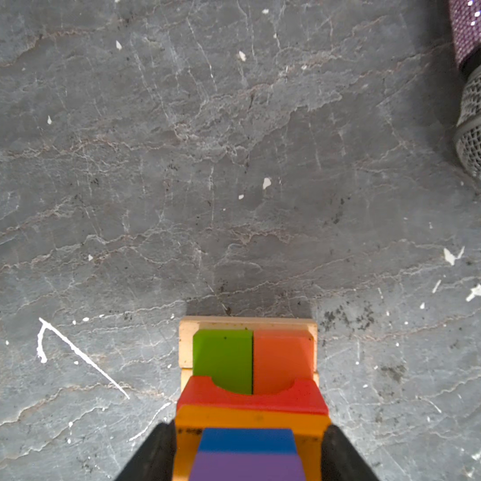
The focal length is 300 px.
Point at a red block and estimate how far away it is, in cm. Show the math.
Location: (300, 398)
Edge pixels: (182, 392), (322, 397)
Size in pixels = sqrt((322 - 182)^2 + (397 - 392)^2) = 140 px
Real size ≈ 5.9 cm
Depth = focal length * real size / size in pixels = 300 * 5.9 / 140 = 12.6 cm
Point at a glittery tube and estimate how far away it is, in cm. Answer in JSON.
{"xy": [478, 17], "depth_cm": 13.7}
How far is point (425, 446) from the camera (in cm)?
17.2
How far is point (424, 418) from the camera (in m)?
0.172
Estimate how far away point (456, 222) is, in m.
0.169
